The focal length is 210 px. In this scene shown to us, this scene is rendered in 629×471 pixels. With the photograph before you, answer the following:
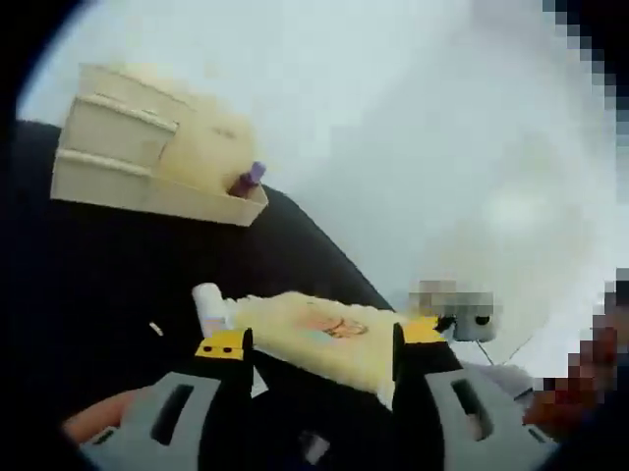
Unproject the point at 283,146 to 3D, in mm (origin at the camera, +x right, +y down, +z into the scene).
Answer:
(-108, -274, 592)

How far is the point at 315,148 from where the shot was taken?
2.287 feet

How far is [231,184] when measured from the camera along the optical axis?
0.335m

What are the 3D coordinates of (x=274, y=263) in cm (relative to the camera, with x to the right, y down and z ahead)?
(-7.4, 4.6, 34.5)

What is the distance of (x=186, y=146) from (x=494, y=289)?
0.876m

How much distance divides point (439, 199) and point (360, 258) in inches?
12.85

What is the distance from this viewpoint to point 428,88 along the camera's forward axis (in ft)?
1.876

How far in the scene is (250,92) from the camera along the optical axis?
37.3cm

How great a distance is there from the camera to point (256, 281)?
0.889ft

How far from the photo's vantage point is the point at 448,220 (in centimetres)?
56.0

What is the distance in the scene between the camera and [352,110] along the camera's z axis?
2.121 ft

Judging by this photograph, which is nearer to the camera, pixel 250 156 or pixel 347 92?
pixel 250 156

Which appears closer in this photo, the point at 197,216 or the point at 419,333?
the point at 419,333

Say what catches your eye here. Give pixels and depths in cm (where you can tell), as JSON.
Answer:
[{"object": "white tube", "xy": [208, 298], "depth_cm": 16.2}, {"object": "cream fluffy cloth", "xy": [324, 325]}, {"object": "purple bottle", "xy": [249, 179], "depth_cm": 32.1}, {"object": "black table", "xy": [108, 265]}]

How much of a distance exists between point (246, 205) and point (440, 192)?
568mm

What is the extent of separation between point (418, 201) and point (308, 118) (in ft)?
1.406

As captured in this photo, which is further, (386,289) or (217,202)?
(386,289)

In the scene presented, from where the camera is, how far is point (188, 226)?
24.5 centimetres
